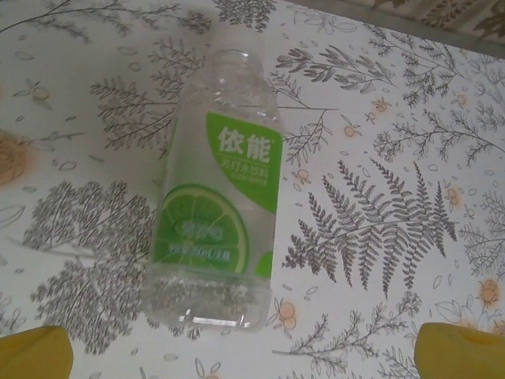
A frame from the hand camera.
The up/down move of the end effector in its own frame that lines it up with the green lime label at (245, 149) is 0.03m up.
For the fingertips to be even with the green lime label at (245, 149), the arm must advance 0.09m.
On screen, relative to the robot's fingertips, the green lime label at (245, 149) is higher.
